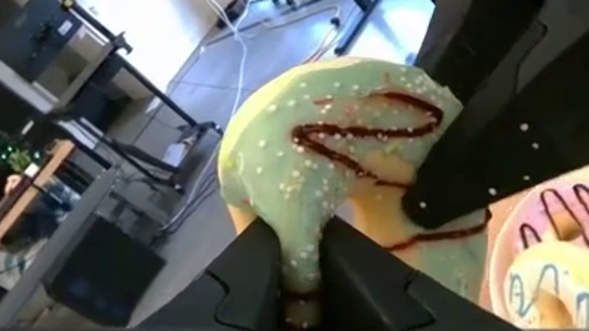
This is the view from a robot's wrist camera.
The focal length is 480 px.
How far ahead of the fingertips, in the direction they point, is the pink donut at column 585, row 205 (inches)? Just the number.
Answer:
8.1
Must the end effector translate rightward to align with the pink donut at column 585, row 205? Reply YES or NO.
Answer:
YES.
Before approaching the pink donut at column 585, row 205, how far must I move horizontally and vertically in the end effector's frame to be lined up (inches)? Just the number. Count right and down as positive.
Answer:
[8.8, 3.8]
